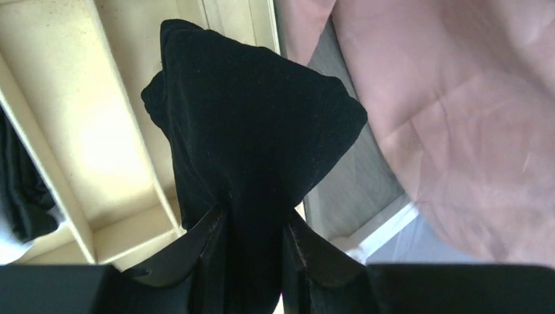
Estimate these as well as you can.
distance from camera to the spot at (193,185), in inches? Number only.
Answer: 5
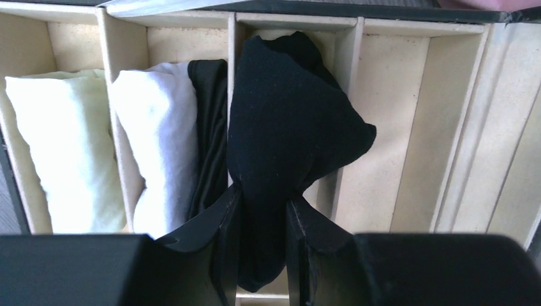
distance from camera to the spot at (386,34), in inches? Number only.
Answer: 6
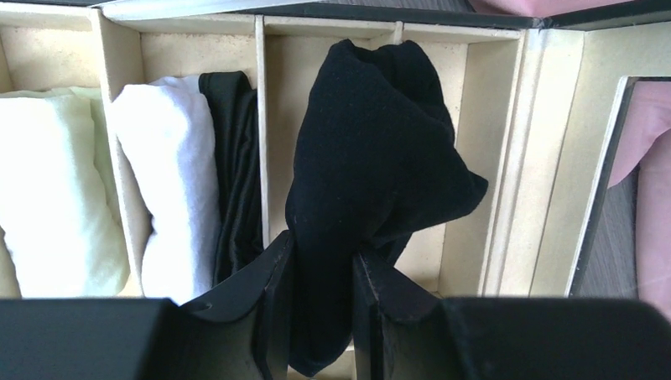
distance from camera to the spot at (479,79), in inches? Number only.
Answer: 8
